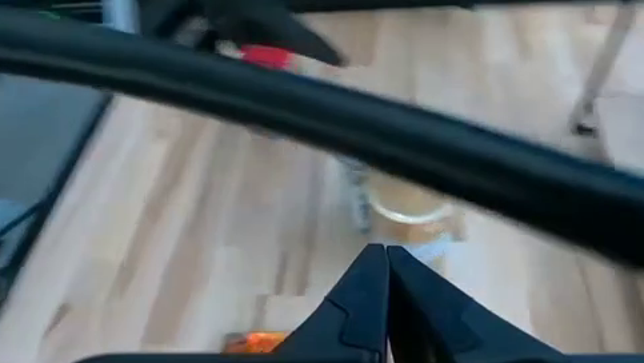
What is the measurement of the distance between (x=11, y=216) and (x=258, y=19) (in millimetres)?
359

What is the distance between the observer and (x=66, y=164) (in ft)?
1.57

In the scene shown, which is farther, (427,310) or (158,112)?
(158,112)

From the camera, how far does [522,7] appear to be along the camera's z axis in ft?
1.72

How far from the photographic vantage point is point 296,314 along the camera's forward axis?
342 mm

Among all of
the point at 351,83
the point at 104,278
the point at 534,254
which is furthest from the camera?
the point at 351,83

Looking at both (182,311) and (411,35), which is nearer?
(182,311)

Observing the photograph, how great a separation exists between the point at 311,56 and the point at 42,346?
0.33m

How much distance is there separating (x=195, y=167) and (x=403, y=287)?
397 millimetres

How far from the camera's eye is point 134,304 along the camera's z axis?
367 millimetres

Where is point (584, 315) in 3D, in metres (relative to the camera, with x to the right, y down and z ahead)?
(0.196, 0.100, 0.308)

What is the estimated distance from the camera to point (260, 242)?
15.18 inches

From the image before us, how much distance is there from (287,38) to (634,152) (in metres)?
0.29

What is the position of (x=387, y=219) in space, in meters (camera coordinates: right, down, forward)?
(0.040, 0.023, 0.258)

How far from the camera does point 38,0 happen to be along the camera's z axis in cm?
65.3

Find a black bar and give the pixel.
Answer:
[310, 99]

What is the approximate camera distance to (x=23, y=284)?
0.39 m

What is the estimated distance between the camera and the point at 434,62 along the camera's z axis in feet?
1.61
